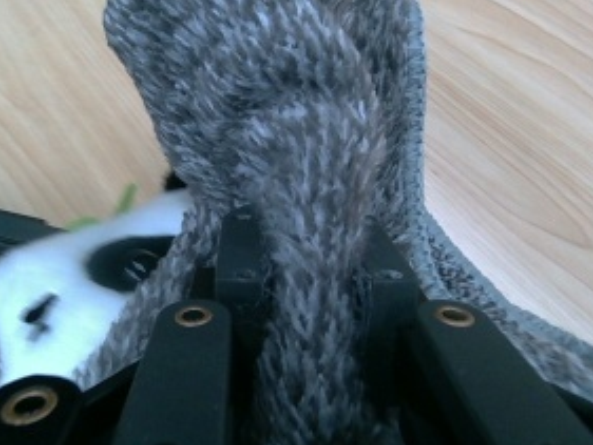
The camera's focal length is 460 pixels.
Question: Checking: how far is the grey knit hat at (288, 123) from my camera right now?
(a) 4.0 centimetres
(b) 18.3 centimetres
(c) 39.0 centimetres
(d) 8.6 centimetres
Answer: (d)

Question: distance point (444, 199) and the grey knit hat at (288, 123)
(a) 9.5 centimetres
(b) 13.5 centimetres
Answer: (b)

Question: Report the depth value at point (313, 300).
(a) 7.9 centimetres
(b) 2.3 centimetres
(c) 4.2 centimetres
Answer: (a)

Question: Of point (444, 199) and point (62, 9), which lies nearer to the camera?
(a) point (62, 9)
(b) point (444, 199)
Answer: (b)

